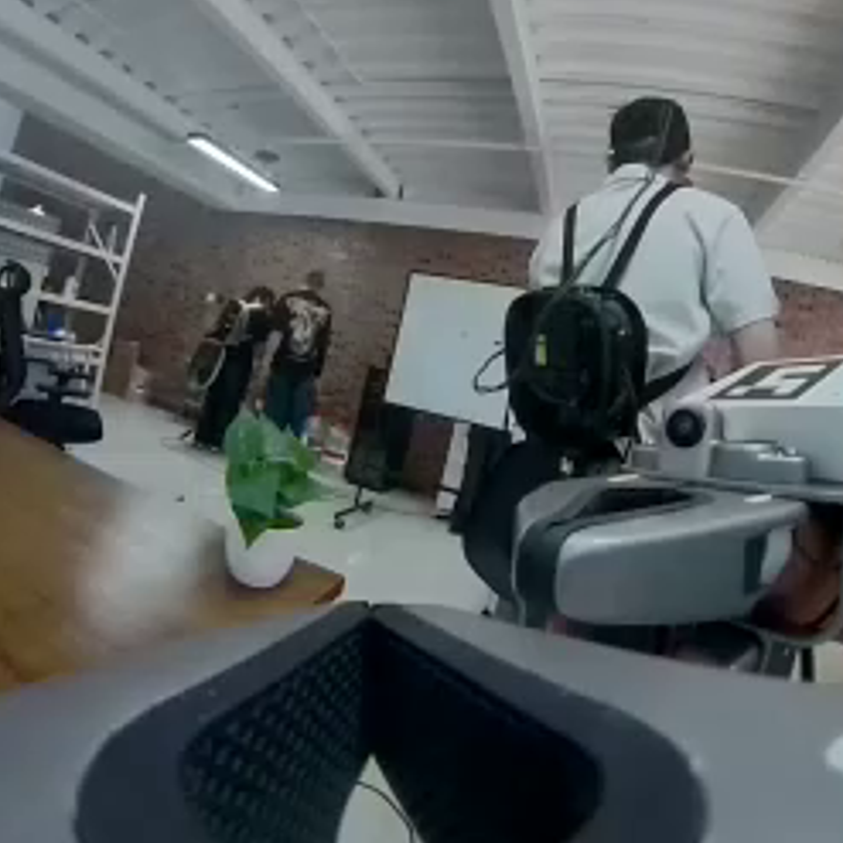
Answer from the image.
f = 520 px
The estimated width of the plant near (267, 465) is 0.102 meters.
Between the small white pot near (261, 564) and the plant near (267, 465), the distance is 0.144 meters.
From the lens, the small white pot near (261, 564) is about 0.610 meters away.
